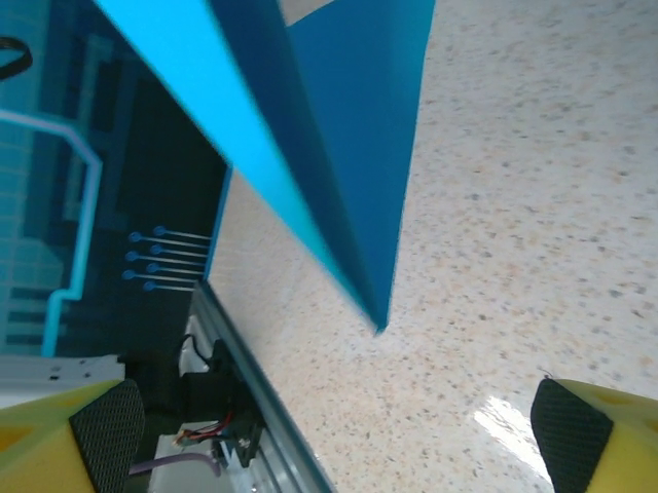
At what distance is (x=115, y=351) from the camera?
77.1 cm

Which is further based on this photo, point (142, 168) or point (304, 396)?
point (142, 168)

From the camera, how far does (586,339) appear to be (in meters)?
0.185

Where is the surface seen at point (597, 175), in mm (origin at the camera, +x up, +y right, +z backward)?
(36, 128, -191)

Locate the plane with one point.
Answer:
(339,123)

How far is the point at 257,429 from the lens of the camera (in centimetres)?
45.7

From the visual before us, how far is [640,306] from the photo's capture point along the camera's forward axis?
6.67 inches

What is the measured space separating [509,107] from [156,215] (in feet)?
2.156

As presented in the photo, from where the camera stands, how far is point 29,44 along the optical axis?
0.588 metres

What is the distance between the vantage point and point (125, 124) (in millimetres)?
675

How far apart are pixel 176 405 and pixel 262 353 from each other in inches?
4.43

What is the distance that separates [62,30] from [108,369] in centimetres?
51.7

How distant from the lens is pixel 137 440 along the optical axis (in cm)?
9.3

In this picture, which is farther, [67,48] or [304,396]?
[67,48]

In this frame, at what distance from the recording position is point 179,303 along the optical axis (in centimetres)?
80.5

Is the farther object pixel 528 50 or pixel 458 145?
pixel 458 145

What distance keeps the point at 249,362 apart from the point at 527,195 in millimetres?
409

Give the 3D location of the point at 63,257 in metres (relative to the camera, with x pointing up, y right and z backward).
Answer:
(-0.011, -0.458, -0.683)
